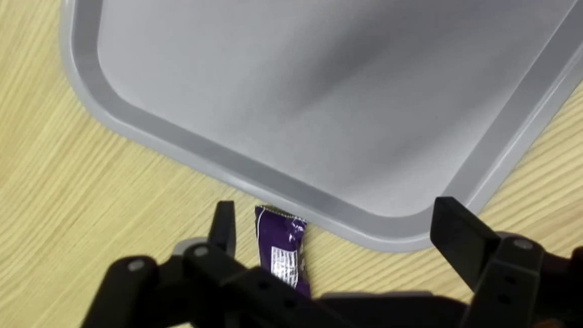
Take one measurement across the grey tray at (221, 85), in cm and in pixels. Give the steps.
True size ≈ 28.6 cm
Edge pixels: (103, 123), (547, 123)
Size in pixels = 547 - 103 = 444 px
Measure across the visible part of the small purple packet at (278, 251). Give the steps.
True size ≈ 3.4 cm
Edge pixels: (258, 252), (302, 250)
Size in pixels = √((302 - 258)² + (252 - 250)²) = 44 px
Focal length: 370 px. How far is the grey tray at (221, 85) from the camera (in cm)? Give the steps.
Depth = focal length · true size / size in pixels = 370 · 28.6 / 444 = 23.8 cm
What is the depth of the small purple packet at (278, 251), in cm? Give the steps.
Depth = focal length · true size / size in pixels = 370 · 3.4 / 44 = 28.6 cm
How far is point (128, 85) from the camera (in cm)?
27.4
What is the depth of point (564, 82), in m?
0.195
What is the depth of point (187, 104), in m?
0.268
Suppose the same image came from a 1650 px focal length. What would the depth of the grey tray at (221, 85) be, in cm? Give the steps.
Depth = focal length · true size / size in pixels = 1650 · 28.6 / 444 = 106.3 cm
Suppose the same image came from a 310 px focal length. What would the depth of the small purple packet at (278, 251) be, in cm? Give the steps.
Depth = focal length · true size / size in pixels = 310 · 3.4 / 44 = 24.0 cm
